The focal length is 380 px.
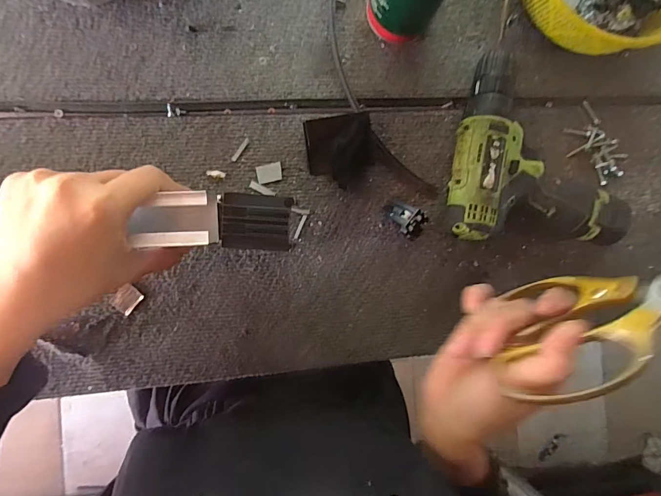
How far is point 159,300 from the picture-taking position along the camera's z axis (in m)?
0.359

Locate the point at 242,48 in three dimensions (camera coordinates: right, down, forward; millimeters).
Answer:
(-85, -192, 368)

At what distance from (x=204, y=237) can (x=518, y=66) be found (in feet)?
1.243

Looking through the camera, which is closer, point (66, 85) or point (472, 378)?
point (472, 378)

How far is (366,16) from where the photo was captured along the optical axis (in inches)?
15.26

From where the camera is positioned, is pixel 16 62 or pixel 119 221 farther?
pixel 16 62

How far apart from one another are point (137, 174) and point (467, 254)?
32.0 cm

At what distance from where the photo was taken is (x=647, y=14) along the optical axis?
0.408 meters

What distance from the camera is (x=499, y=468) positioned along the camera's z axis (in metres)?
1.331

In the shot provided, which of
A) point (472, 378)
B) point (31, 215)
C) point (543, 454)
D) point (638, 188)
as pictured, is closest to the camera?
point (31, 215)

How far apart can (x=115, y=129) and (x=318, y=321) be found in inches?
10.30

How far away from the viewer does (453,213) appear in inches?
15.79

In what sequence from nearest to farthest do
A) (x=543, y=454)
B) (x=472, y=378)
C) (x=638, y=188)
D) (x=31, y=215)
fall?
(x=31, y=215)
(x=472, y=378)
(x=638, y=188)
(x=543, y=454)

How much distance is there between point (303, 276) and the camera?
0.380 metres

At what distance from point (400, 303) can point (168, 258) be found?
22.8cm

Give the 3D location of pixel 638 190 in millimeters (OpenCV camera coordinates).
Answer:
(353, -66, 439)

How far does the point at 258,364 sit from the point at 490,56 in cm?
37.7

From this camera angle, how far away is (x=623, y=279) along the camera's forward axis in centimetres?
24.0

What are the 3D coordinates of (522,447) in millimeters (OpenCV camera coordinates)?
(703, 733, 1406)

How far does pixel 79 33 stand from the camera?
0.345 metres

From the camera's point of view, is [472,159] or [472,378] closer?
[472,378]

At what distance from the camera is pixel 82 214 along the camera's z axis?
0.210 m

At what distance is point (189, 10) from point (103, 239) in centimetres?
25.8
